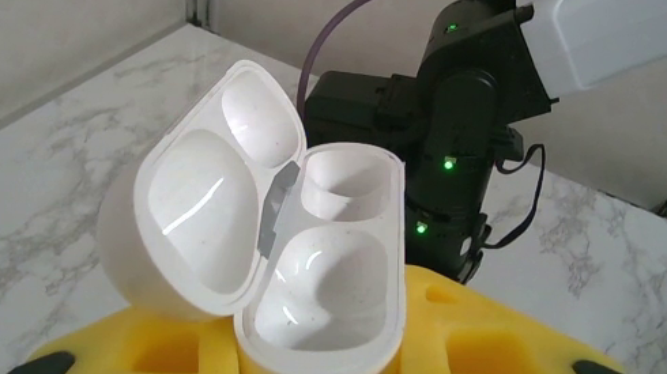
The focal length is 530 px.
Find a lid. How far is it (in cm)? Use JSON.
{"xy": [181, 249], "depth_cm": 6.4}
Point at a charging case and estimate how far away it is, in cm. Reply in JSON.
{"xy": [257, 229], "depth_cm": 7.9}
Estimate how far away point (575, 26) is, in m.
0.259
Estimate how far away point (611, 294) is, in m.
0.519
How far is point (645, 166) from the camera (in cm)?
67.2
